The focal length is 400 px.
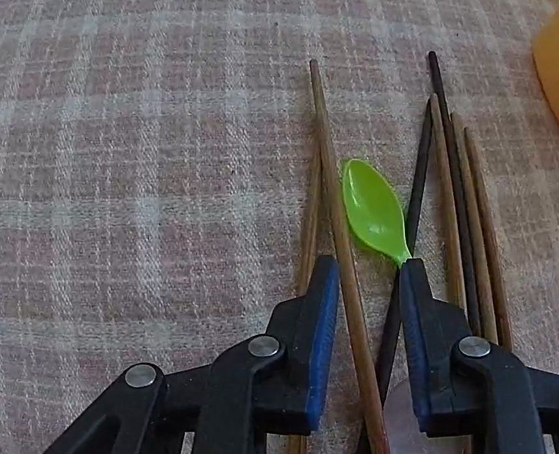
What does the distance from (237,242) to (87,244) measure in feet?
0.202

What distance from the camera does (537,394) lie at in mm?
60

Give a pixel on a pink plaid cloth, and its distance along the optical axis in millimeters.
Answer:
(104, 122), 162 millimeters

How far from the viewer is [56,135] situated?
0.515 feet

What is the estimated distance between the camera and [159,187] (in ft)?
0.519

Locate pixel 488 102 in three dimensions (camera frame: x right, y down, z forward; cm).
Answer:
(11.3, -6.7, 19.0)

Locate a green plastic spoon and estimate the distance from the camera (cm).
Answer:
(372, 210), 16.0 cm

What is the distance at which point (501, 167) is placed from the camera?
0.591ft

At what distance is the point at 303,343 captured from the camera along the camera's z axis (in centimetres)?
8.2

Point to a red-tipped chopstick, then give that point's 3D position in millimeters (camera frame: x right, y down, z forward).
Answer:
[359,318], at (28, 34, 144)

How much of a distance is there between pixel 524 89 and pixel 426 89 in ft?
0.232

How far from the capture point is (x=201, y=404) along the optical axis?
7.0 cm

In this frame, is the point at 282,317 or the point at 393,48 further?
the point at 393,48

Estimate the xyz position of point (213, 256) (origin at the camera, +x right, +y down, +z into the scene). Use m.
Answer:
(-0.025, 0.012, 0.154)

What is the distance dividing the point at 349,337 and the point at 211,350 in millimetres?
52

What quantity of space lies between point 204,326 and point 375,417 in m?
0.069

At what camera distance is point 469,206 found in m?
0.169

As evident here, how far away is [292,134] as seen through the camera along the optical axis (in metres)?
0.171

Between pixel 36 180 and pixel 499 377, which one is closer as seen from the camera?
pixel 499 377

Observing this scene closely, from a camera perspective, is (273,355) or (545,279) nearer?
(273,355)
